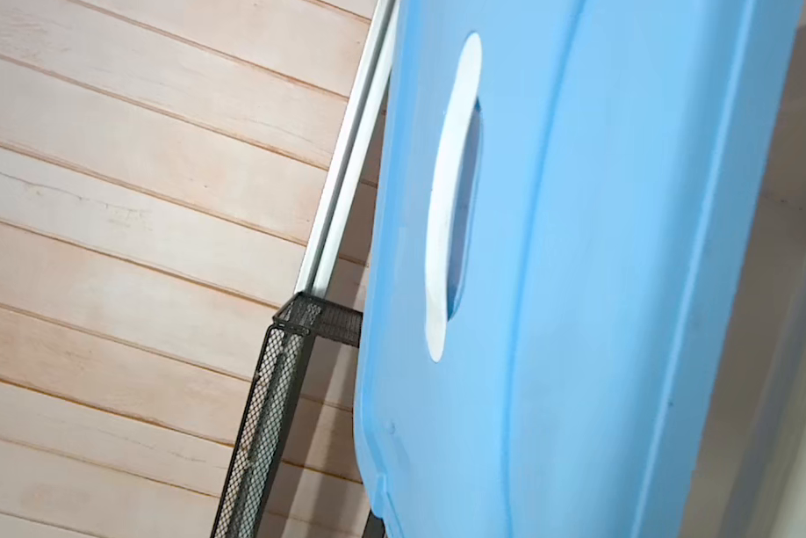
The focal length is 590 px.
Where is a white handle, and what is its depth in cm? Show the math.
Pixel: (456, 123)
Endpoints: (427, 344), (468, 36)
Size in the image = sqrt((468 - 427)^2 + (344 - 36)^2) = 311 px
Real size: about 10.9 cm
Distance = focal length * real size / size in the image = 590 * 10.9 / 311 = 20.7 cm
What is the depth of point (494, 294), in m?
0.177
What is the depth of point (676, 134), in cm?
10.1
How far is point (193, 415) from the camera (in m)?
0.598
